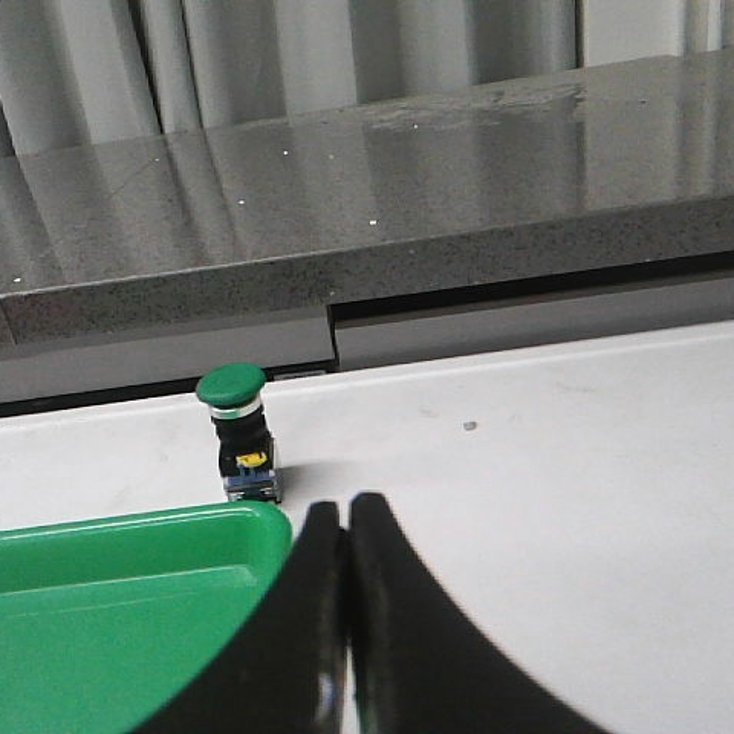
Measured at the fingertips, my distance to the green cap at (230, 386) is 296 millimetres.
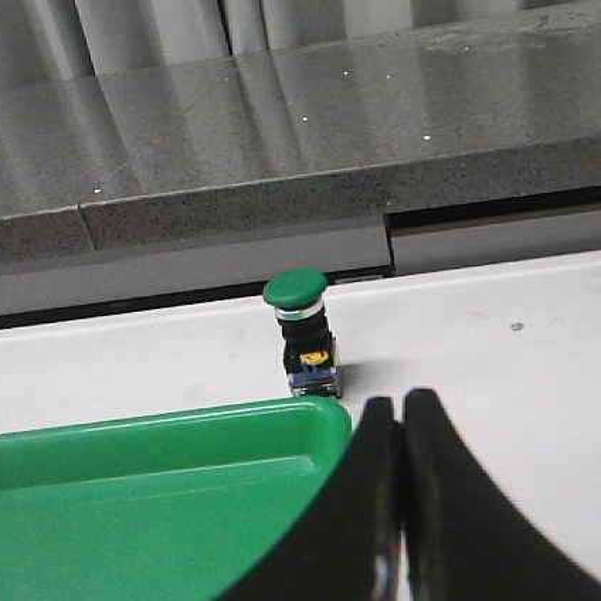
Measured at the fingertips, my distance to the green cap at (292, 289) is 293 millimetres.
